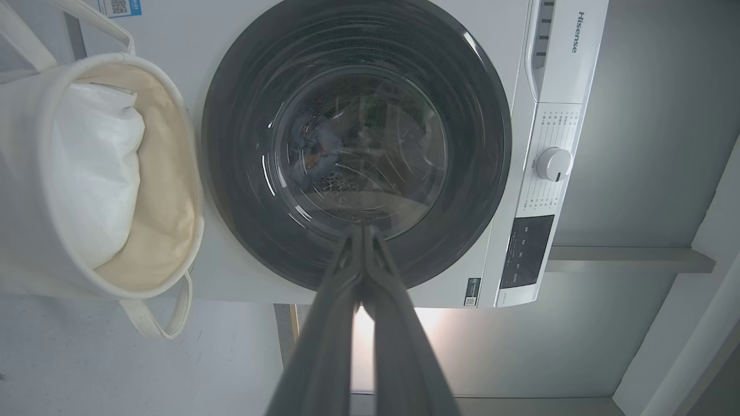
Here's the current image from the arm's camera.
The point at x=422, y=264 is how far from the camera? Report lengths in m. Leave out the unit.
0.465
